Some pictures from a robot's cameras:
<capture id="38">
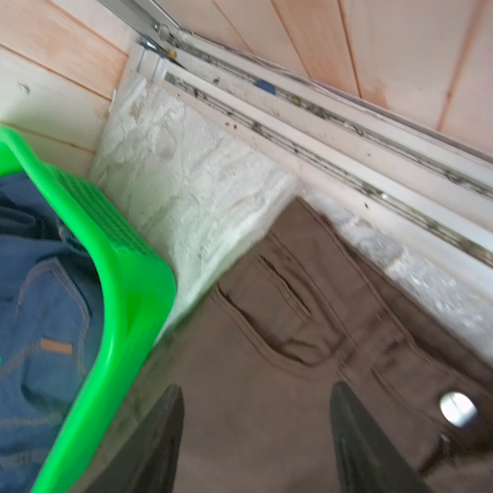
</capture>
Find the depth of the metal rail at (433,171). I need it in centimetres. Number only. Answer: 21.8
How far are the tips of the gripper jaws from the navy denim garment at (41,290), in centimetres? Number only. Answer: 25.2
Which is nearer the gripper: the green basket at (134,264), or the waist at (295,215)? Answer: waist
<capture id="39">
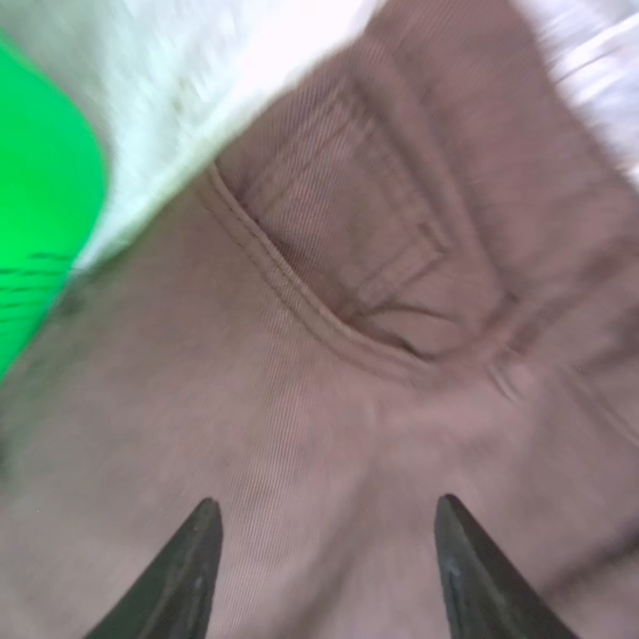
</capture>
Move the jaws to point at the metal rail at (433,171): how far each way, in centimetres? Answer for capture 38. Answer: 14.5 right, then 3.6 up
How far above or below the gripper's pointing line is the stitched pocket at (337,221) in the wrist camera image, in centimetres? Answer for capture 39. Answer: 5.6 up
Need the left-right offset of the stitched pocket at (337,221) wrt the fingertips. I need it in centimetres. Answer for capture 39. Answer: 0.6 right
